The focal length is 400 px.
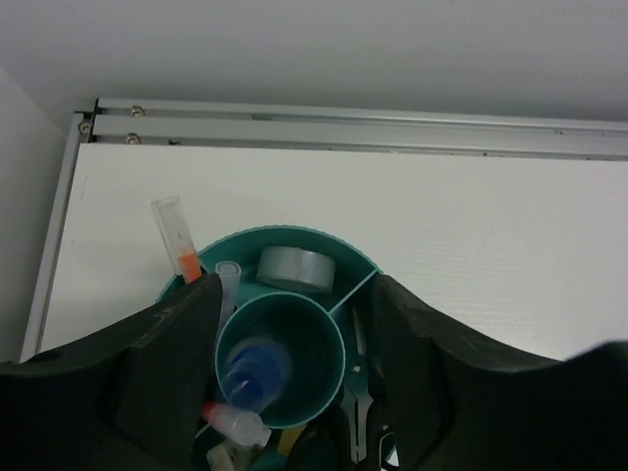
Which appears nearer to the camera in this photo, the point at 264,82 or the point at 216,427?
the point at 216,427

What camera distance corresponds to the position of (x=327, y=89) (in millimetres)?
397

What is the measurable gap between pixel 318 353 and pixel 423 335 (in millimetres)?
131

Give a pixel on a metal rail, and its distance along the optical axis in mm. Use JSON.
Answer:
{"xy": [391, 131], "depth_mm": 394}

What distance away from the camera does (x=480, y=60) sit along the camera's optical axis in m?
0.361

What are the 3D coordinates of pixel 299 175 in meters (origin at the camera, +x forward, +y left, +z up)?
(0.351, 0.013, 0.052)

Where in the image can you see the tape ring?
(296,266)

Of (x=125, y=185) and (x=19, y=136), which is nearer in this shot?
(x=125, y=185)

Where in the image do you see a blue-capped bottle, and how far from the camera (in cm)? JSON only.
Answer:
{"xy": [252, 369], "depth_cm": 18.8}

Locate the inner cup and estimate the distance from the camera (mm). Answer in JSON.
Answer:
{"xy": [314, 331], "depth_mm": 210}

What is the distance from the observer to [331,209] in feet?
1.123

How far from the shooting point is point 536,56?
1.165ft

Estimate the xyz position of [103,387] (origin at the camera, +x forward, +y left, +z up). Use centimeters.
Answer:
(6.8, 3.6, -2.6)

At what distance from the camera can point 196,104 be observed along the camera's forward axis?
0.391 m

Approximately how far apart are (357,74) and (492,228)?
18.8 centimetres

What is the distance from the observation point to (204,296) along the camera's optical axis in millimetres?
130

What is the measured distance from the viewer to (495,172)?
1.198 ft

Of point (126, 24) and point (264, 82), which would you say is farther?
point (264, 82)

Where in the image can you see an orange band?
(189, 266)

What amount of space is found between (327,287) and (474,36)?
254 mm

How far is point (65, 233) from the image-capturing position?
31.9cm

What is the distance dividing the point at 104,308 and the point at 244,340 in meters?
0.162
